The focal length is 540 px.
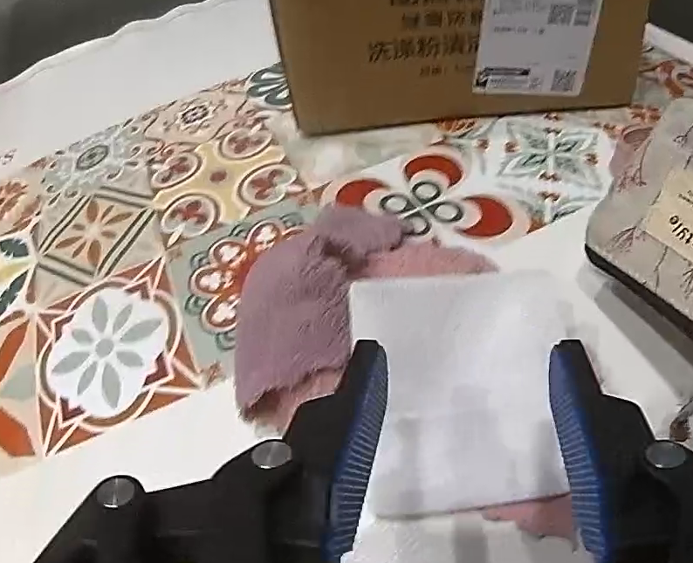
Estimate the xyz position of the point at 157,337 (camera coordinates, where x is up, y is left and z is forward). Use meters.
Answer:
(-0.029, 0.094, 0.253)

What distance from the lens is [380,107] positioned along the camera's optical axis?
0.327 metres

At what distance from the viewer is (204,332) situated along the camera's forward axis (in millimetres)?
250

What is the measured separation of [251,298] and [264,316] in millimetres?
11

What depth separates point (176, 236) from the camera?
0.301 meters

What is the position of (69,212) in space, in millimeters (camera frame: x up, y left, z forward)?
(41, 198, 341)

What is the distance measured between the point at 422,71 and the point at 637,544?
0.973ft

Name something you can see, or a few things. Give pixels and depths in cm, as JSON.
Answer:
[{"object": "white folded cloth", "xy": [464, 385], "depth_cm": 17.8}, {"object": "pink fluffy towel", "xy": [291, 298], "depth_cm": 19.1}, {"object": "patterned table runner", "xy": [37, 271], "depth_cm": 30.3}, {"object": "open cardboard box", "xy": [457, 28], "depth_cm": 28.4}]

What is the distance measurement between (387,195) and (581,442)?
0.224m

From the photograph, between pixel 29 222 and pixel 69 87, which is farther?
pixel 69 87

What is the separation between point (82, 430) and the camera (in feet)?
0.728

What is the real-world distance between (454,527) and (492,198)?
0.177 m

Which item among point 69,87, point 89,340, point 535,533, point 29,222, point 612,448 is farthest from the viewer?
point 69,87

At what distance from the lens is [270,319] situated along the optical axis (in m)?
0.196

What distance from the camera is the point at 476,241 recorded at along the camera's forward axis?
260 mm

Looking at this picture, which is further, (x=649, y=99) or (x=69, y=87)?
(x=69, y=87)

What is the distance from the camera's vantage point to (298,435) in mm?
95

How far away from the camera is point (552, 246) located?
25.0cm
